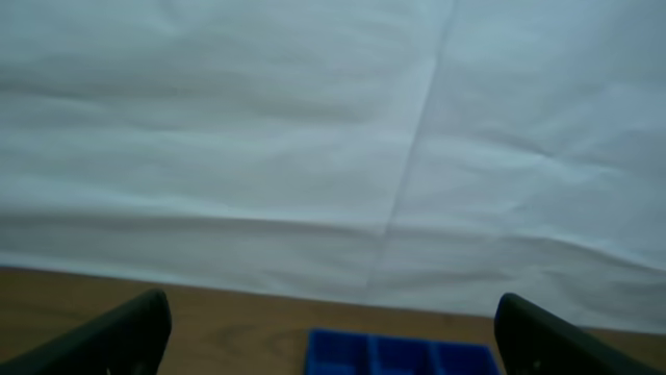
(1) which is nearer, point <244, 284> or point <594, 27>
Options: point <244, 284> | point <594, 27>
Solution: point <594, 27>
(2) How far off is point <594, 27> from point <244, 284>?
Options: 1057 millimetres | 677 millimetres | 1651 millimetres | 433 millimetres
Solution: 677 millimetres
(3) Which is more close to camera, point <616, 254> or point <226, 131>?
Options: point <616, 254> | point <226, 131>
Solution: point <226, 131>
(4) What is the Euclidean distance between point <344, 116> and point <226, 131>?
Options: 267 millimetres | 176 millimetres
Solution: 176 millimetres
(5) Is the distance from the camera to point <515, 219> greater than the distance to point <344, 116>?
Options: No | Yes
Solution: Yes
